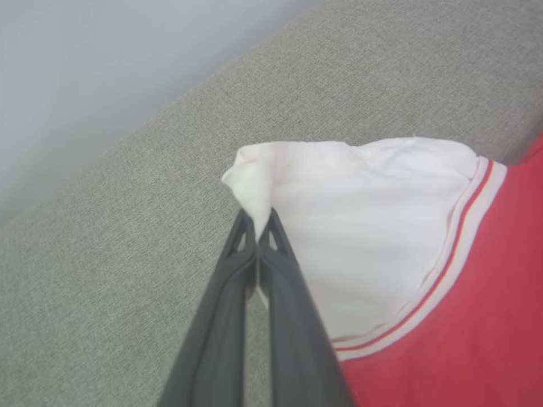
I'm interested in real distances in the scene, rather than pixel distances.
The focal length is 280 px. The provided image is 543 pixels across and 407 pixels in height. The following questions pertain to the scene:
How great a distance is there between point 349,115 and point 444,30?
0.404ft

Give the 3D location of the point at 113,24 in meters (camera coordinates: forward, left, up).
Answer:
(0.275, 0.166, 0.189)

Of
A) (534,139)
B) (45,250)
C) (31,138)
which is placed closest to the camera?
(534,139)

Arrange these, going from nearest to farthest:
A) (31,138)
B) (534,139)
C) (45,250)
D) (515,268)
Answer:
(515,268) < (534,139) < (45,250) < (31,138)

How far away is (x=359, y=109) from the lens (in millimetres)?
212

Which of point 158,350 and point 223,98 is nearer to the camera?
point 158,350

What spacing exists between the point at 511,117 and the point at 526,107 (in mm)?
16

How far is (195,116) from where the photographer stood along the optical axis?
23.8 centimetres

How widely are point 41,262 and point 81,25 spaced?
23.2 centimetres

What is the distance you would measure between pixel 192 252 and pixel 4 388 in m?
0.16

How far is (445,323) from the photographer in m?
0.15

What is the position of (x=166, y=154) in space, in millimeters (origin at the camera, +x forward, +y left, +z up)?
(227, 88, 41)

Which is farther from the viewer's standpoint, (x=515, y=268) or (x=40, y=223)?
(x=40, y=223)

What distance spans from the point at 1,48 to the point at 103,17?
0.10 m

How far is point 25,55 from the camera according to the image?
10.03 inches

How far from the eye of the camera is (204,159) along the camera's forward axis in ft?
0.71

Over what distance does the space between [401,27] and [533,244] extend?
203 mm

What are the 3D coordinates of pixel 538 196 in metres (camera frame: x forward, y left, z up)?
(0.166, -0.166, 0.004)

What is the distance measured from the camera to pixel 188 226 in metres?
0.20

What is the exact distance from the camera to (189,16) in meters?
0.31

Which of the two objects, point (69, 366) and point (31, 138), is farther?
point (31, 138)

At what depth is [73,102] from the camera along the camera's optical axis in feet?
1.05

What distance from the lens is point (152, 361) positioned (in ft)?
0.56
